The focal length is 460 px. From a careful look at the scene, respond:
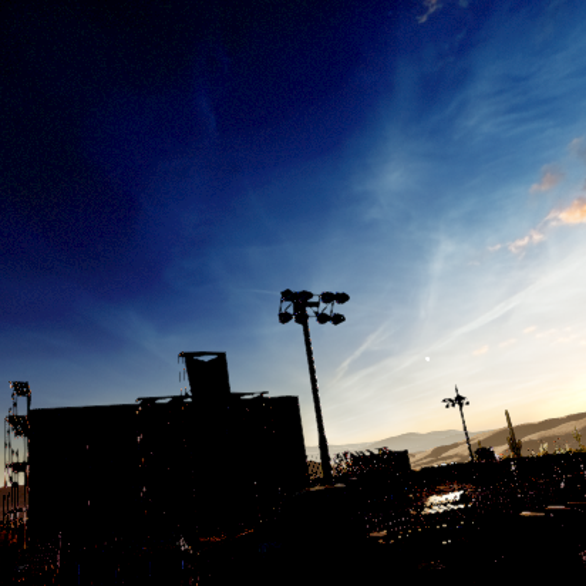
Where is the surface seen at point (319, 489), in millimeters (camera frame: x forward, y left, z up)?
(11145, -667, -5127)

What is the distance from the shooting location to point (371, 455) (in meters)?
53.1

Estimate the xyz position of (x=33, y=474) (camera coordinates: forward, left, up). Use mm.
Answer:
(32080, 19930, -14039)

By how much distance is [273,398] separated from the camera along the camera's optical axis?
43966 mm

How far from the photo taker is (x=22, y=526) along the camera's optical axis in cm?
5070

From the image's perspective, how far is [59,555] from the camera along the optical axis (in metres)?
30.2

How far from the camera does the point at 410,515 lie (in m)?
16.5

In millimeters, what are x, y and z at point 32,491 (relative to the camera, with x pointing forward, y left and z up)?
(31687, 19907, -15241)

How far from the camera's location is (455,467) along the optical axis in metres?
62.3

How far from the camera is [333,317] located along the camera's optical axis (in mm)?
17859

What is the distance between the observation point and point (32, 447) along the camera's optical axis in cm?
3292

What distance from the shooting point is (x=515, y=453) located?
70.9 metres
